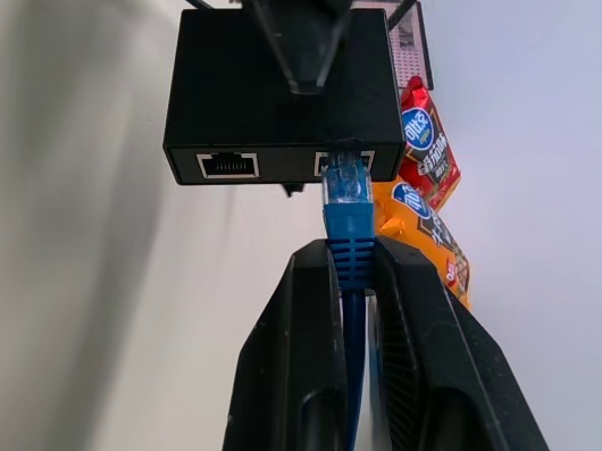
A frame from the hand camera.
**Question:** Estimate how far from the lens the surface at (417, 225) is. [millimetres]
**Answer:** around 466 mm

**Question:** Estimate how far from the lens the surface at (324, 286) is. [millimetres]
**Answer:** around 75 mm

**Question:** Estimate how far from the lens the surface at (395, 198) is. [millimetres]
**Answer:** around 474 mm

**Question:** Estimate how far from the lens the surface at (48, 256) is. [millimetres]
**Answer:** around 143 mm

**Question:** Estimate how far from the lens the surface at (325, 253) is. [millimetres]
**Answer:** around 90 mm

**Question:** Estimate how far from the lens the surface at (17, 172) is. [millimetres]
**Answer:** around 137 mm

